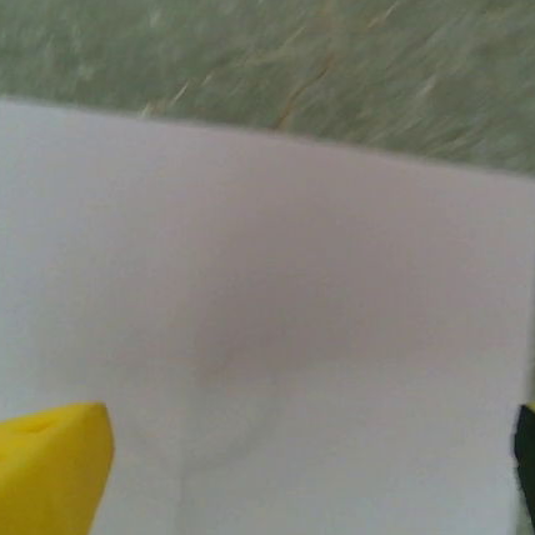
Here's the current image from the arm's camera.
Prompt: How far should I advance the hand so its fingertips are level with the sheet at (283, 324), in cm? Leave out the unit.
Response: 4.8

